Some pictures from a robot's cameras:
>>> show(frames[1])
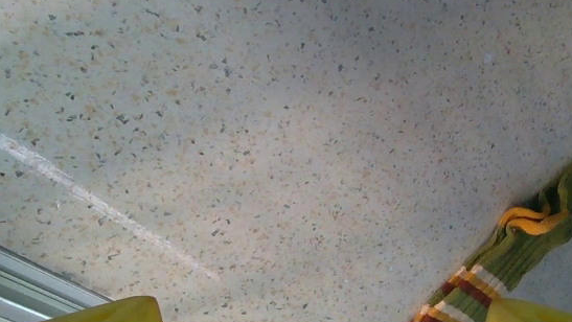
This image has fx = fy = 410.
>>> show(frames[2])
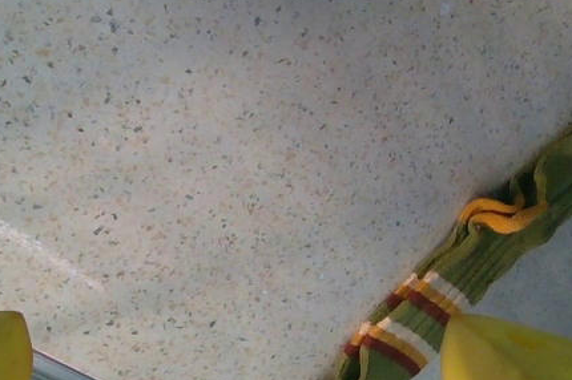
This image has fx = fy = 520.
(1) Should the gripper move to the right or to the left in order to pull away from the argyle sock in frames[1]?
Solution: Left
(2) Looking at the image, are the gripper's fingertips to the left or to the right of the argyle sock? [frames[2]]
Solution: Left
